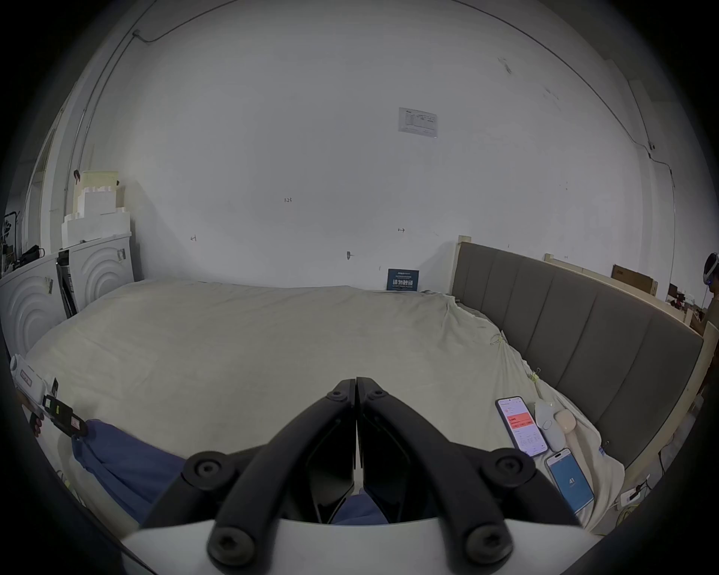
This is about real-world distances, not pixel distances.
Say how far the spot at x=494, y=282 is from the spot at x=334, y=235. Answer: 79.2 cm.
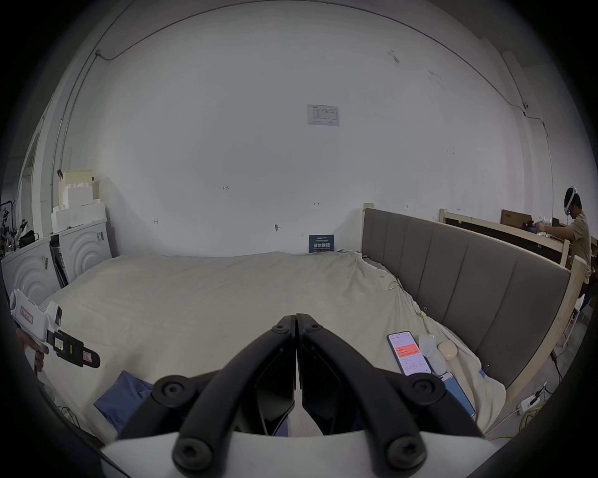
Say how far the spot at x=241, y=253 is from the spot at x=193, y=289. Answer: 55.3 cm.
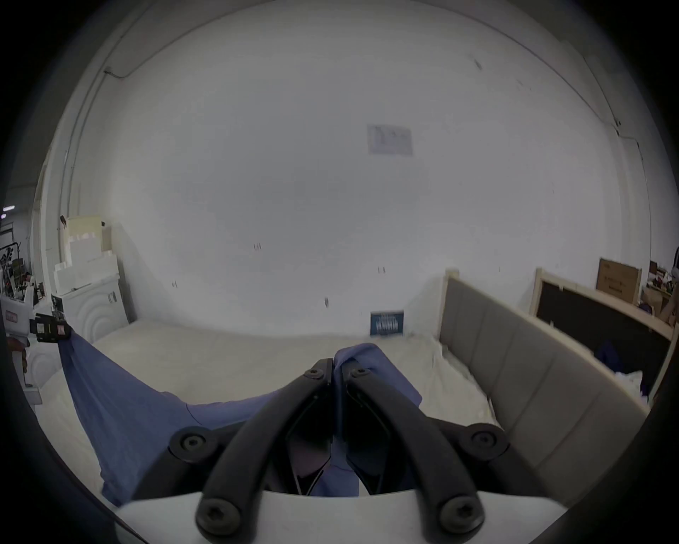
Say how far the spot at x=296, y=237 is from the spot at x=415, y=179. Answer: 63.5 cm.
